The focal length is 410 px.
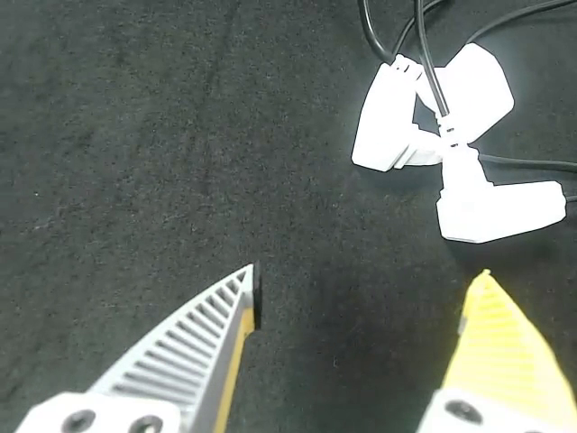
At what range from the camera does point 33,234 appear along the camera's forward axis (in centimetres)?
19.0

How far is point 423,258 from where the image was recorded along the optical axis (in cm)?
20.0

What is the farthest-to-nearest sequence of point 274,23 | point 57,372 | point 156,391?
point 274,23
point 57,372
point 156,391

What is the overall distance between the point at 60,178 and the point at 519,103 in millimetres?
252

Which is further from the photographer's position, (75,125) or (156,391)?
(75,125)

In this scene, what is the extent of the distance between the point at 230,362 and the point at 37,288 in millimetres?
128

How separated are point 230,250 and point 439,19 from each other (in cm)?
19.5

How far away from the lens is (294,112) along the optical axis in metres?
0.224

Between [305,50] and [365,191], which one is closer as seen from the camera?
[365,191]

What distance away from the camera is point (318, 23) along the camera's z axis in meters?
0.248

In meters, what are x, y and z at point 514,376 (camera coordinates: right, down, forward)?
(0.046, 0.032, 0.079)

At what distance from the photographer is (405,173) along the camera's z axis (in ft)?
0.707

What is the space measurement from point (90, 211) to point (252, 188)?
0.078 meters

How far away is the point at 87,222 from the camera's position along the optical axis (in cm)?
19.4

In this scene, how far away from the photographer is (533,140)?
22.9 centimetres

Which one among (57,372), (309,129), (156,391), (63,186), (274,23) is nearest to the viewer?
(156,391)

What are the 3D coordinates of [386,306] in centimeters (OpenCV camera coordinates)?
(5.0, 4.4, 19.0)

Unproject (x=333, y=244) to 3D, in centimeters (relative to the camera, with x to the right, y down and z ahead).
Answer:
(2.7, 1.6, 19.9)

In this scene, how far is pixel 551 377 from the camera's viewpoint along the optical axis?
77 mm

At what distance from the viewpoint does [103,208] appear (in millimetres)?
197

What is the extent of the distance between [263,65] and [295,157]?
0.061 m

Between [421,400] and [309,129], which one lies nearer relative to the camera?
[421,400]

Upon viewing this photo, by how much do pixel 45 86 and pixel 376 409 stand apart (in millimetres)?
228
